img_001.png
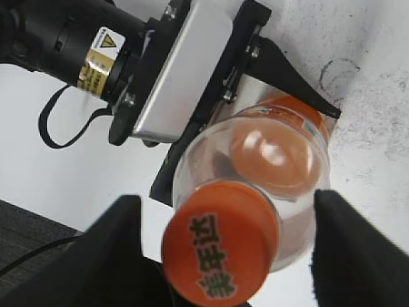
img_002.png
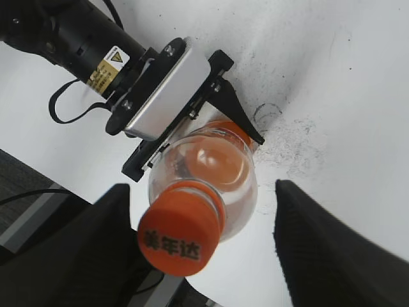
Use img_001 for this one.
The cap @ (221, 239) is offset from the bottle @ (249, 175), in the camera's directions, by 0.8 centimeters to the left, 1.1 centimeters down and 4.0 centimeters back.
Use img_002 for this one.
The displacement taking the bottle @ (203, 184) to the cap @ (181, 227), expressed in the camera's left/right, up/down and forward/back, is 0.7 centimeters to the left, 1.2 centimeters down and 1.9 centimeters back.
